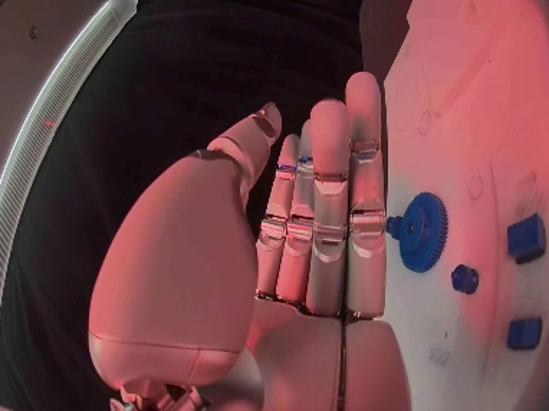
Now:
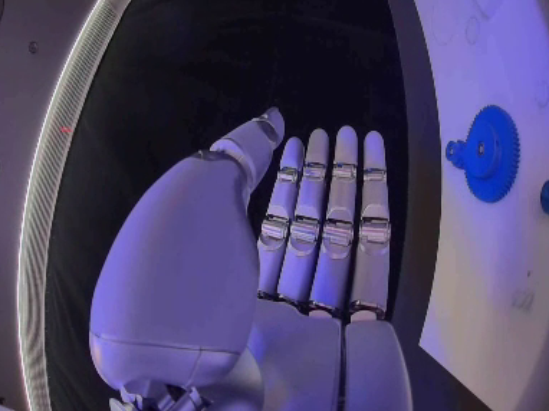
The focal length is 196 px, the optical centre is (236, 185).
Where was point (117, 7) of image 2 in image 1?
[120, 18]
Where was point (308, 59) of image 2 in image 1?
[289, 113]
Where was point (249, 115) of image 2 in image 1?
hidden
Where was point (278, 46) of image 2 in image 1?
[263, 96]
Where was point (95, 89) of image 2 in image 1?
[85, 92]
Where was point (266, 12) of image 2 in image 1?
[257, 60]
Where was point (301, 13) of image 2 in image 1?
[289, 68]
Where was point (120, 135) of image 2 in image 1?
[102, 145]
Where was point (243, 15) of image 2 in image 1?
[236, 58]
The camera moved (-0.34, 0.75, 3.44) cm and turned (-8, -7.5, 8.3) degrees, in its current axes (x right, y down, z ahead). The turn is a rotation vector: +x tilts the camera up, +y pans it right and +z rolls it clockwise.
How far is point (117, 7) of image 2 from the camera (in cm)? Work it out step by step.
In image 1: (120, 18)
Lens distortion: too large to triangulate
Depth ≈ 111.1 cm
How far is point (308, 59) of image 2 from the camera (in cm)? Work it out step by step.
In image 1: (289, 113)
Lens distortion: too large to triangulate
Depth ≈ 62.0 cm
